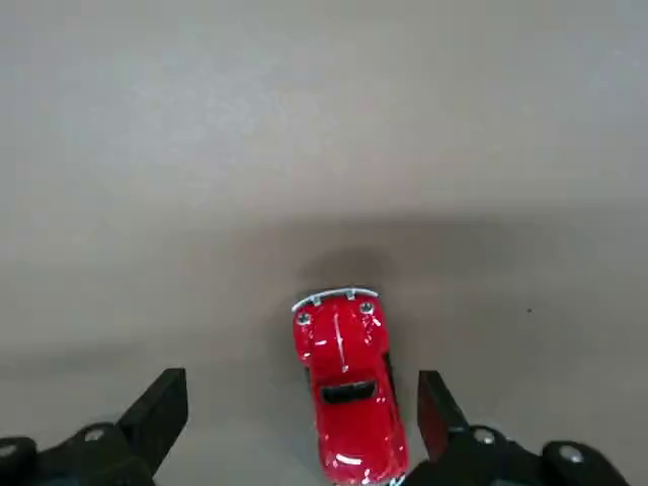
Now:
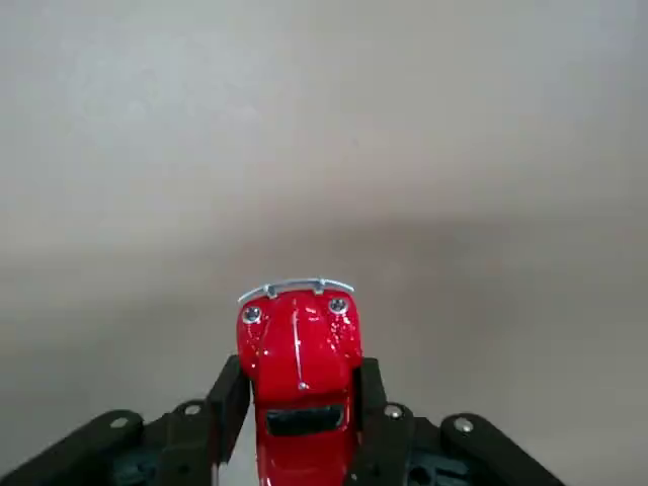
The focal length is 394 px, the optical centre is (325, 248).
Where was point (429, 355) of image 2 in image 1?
out of view
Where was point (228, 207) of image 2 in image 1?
hidden
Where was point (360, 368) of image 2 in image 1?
on the gripper
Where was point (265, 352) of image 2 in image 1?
moved
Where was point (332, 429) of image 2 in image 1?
moved
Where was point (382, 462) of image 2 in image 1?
on the gripper
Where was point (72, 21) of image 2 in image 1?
[177, 160]
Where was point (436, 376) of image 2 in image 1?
out of view
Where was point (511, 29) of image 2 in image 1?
out of view
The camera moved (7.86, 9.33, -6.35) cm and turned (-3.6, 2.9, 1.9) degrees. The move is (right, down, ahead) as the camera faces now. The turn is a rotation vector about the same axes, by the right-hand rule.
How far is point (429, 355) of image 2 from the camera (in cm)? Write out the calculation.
In image 1: out of view, so can't triangulate
Depth ≈ 31.9 cm
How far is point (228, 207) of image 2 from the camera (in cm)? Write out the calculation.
In image 1: hidden, so can't triangulate
Depth ≈ 28.4 cm
